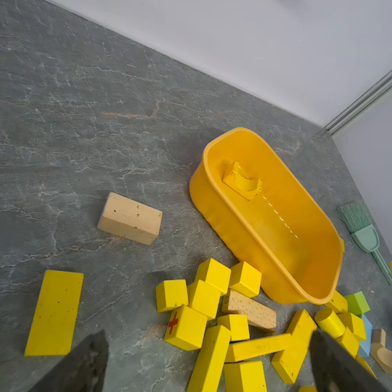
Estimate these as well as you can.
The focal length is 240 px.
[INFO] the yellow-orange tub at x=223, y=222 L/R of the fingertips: right
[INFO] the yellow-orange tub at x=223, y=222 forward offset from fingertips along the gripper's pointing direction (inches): 8.1
